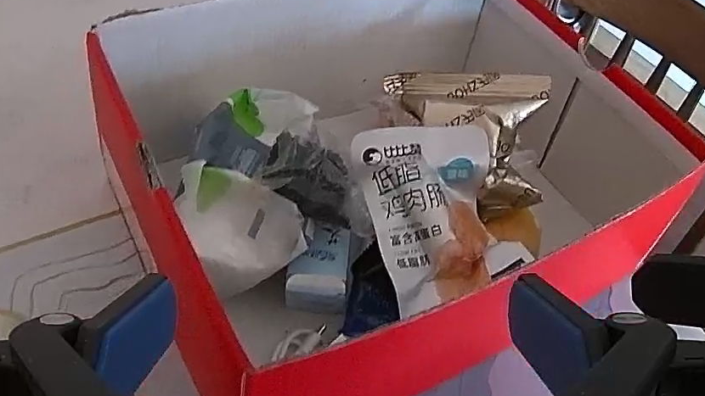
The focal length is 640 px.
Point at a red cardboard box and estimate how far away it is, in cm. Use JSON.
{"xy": [606, 246], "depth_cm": 28.0}
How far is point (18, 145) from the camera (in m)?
0.389
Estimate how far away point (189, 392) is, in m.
0.287
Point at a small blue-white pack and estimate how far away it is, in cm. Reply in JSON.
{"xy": [321, 276], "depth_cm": 30.7}
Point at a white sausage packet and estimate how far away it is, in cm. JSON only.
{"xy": [419, 220], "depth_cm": 30.3}
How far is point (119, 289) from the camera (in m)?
0.324
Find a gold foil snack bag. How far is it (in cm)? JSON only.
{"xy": [478, 110], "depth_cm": 32.8}
